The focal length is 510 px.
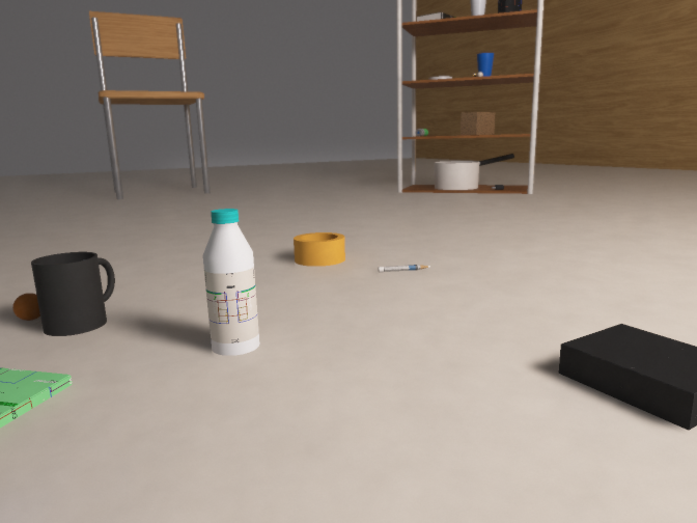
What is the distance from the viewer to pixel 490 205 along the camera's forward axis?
176.9 cm

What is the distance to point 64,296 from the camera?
2.161ft

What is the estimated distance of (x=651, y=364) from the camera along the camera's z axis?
0.462 m

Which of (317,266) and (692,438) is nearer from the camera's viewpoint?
(692,438)

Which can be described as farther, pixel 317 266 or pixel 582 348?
pixel 317 266

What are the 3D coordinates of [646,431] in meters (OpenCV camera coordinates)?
(0.246, 0.140, 0.418)

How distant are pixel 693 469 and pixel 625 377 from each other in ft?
0.332

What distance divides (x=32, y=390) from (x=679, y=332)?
0.722 meters

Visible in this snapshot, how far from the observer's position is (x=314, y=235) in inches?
42.11

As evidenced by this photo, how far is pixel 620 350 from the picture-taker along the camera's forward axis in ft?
1.624

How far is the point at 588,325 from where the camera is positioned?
2.138ft

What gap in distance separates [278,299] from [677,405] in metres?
0.540

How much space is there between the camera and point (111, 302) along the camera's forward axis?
80.5cm

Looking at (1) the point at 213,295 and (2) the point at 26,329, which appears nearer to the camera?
(1) the point at 213,295

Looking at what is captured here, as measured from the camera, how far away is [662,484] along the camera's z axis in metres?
0.355

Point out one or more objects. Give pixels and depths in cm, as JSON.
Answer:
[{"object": "bottle", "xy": [230, 286], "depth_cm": 57.4}, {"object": "ball", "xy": [26, 306], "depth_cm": 71.4}, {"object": "box", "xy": [657, 374], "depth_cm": 44.4}, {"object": "mug", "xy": [72, 292], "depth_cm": 66.1}]

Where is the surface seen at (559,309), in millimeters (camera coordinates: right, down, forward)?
(295, 68, 712)

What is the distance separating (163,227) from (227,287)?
1.015 meters
